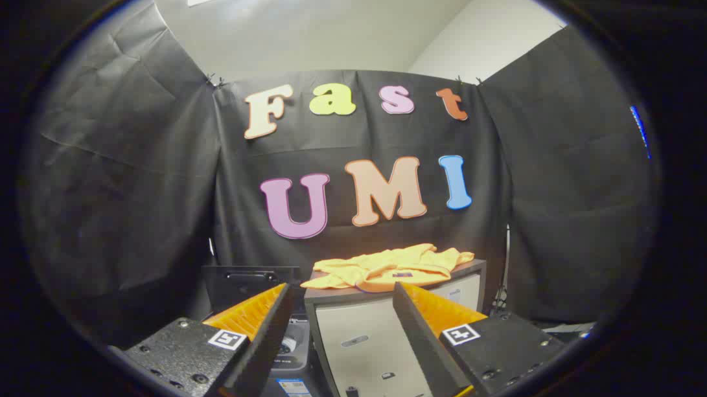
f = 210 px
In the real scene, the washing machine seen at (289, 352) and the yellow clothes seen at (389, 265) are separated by 0.389 meters, point to point.
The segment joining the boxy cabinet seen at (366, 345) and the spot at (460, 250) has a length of 0.756 meters.
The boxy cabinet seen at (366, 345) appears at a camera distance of 0.327 meters.
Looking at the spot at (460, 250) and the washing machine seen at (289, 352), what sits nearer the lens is the washing machine seen at (289, 352).
